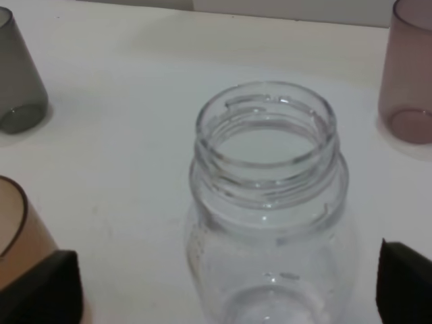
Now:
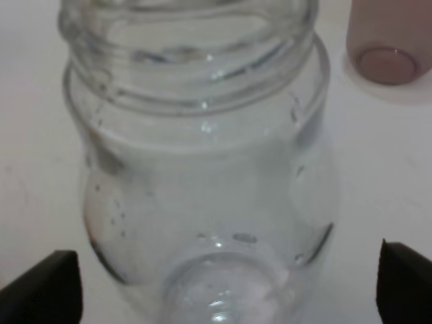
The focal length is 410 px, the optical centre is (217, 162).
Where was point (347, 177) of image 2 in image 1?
[375, 227]
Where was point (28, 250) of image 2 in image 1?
[105, 276]
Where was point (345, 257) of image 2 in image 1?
[371, 298]
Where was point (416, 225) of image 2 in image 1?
out of view
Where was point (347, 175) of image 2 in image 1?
[375, 226]
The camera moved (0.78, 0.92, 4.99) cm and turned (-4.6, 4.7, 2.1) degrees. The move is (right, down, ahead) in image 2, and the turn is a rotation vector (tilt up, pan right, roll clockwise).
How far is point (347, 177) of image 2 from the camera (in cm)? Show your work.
In image 1: (375, 227)
Lens distortion: small
With the camera's turn undone = (375, 227) rotated by (4.6, -4.7, -2.1) degrees = (338, 187)
Parallax in y = 187 − 177 = 10 px
Pixels from centre = 187 − 162 = 25 px
Depth = (focal length × move down − pixels from centre × move ahead) ÷ parallax = (410 × 0.92 − 25 × 4.99) ÷ 10 = (377.2 − 124.75) ÷ 10 = 252.45 ÷ 10 = 25.2 cm
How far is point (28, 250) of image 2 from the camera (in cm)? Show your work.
In image 1: (105, 276)
Lens distortion: small
With the camera's turn undone = (105, 276) rotated by (4.6, -4.7, -2.1) degrees = (74, 248)
Parallax in x = 74 − 28 = 46 px
Pixels from centre = 74 − 217 = -143 px
Depth = (focal length × move right − pixels from centre × move ahead) ÷ parallax = (410 × 0.78 − (-143) × 4.99) ÷ 46 = (319.8 − (-713.57)) ÷ 46 = 1033.37 ÷ 46 = 22.5 cm
